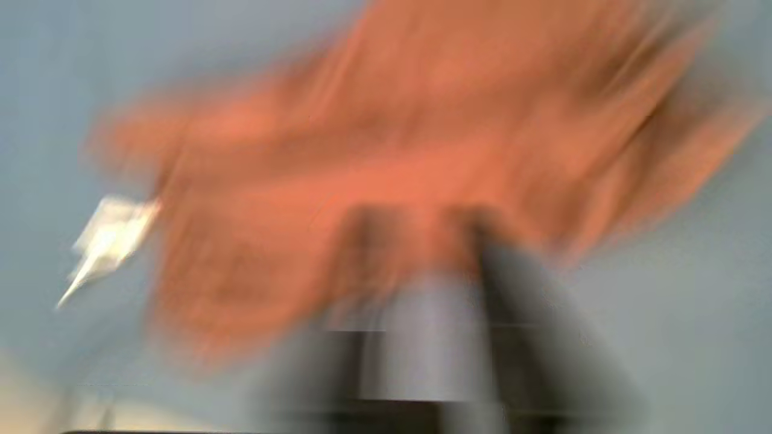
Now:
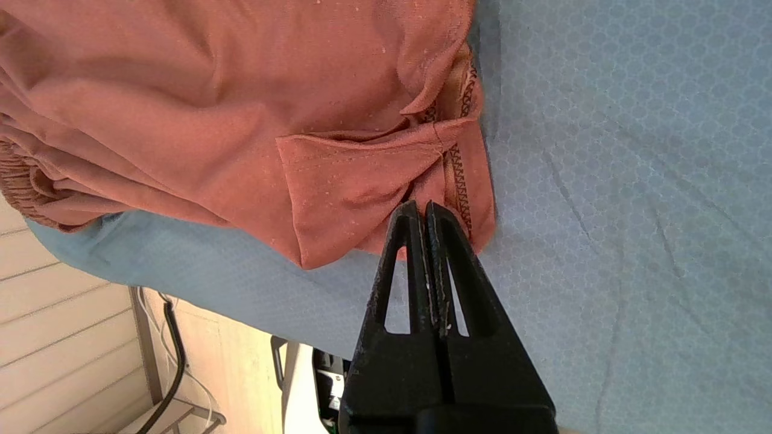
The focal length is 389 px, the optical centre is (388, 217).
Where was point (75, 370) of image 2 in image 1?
out of view
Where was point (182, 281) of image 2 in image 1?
[173, 396]
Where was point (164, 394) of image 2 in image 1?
out of view
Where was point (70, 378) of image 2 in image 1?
out of view
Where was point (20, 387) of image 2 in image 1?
out of view
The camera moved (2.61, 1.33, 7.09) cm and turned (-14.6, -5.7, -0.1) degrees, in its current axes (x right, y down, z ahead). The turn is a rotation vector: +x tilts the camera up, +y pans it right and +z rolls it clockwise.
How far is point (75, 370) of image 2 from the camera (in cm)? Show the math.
Same point in image 1: out of view, so can't triangulate
Depth by eye ≈ 142.3 cm
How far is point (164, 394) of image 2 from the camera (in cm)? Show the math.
Same point in image 1: out of view, so can't triangulate
Depth by eye ≈ 173.2 cm
